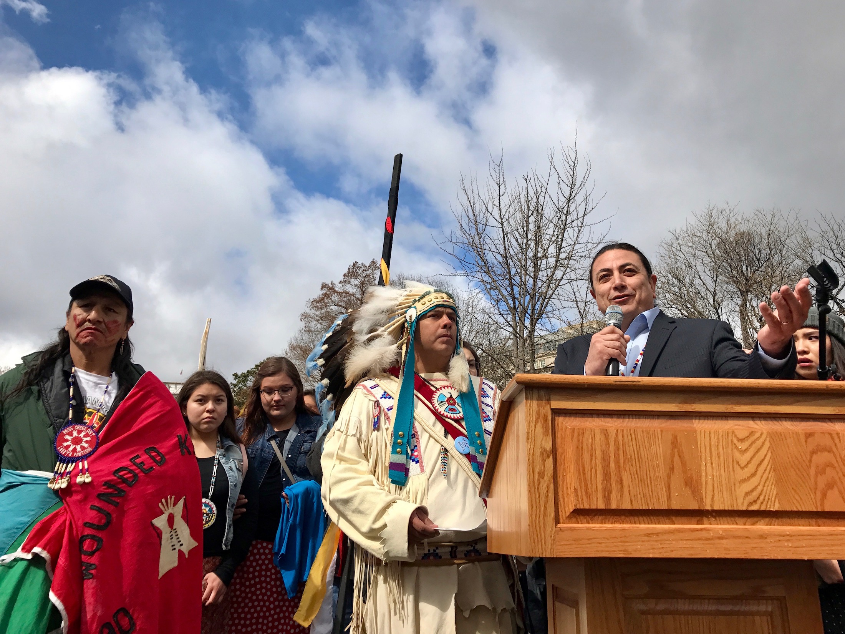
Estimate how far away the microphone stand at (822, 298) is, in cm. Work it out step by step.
Endpoints: (822, 260), (833, 375)
True size ≈ 34.9 cm
Apparent size = √((833 − 822)² + (375 − 260)²) = 116 px
Focal length ≈ 590 px
Depth = focal length × true size ÷ apparent size = 590 × 34.9 ÷ 116 = 177.5 cm
